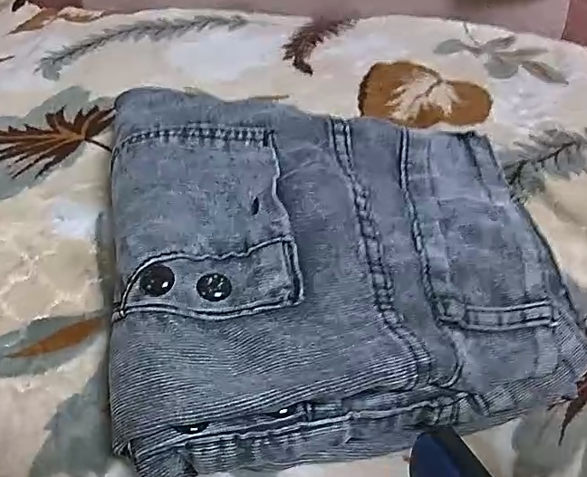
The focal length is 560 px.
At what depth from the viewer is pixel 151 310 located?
0.703 ft

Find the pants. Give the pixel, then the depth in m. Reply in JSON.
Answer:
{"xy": [331, 279], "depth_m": 0.240}

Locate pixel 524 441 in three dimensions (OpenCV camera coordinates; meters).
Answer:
(0.115, 0.094, 0.241)

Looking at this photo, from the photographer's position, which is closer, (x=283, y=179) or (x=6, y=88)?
(x=283, y=179)

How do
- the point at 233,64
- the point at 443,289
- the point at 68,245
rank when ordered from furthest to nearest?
the point at 233,64, the point at 68,245, the point at 443,289

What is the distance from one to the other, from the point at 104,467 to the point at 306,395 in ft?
0.286

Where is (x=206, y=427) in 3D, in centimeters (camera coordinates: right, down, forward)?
(-2.9, 6.7, 18.9)

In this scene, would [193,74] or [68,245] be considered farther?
[193,74]

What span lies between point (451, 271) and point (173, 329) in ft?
0.447

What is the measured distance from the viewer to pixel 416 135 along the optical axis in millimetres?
329

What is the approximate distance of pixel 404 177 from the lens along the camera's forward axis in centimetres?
30.1

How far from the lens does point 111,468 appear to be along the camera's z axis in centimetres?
20.1

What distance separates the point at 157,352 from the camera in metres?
0.203

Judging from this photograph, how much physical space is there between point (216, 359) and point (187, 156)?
0.118 metres

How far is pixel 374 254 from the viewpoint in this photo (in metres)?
0.257

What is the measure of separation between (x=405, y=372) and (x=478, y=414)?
0.048 m

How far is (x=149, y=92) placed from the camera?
0.325 metres

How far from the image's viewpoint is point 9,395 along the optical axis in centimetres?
21.6
